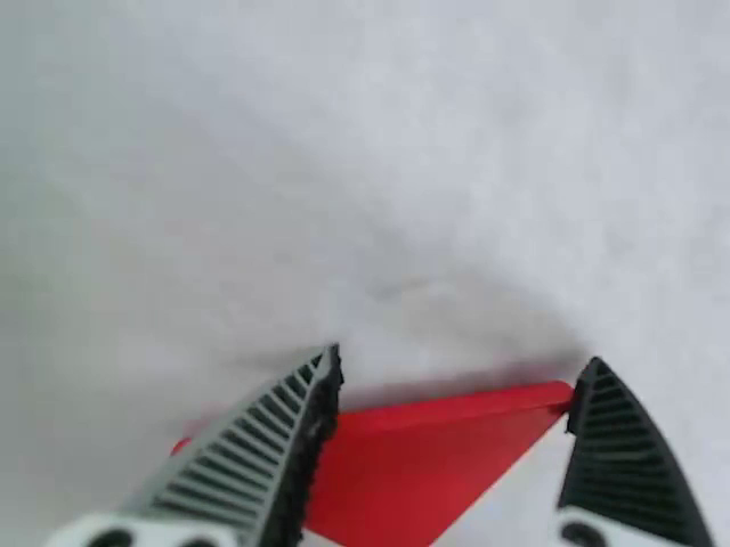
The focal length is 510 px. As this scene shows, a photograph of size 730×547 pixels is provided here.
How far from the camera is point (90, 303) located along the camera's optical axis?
0.373 feet

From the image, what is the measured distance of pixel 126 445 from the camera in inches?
5.17

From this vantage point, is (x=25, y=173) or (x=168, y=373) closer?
(x=25, y=173)

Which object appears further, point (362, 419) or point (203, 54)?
point (362, 419)

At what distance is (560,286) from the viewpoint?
4.38 inches

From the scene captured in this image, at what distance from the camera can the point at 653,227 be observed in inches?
4.14

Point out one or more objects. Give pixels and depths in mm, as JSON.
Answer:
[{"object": "red triangle", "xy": [421, 466], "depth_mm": 125}]

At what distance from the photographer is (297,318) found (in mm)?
115

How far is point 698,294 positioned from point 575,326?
26 mm

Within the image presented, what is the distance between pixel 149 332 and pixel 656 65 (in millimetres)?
115

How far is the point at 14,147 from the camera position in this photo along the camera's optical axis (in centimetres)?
10.0

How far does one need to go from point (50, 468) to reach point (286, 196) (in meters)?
0.10

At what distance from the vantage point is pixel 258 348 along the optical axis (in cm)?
11.9

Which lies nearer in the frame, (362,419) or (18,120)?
(18,120)

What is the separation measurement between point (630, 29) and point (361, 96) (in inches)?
1.89

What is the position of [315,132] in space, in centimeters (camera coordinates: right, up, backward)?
(-0.9, 2.7, -9.7)

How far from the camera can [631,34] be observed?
0.09 metres

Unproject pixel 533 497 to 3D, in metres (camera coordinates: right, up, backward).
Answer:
(0.045, -0.060, -0.139)
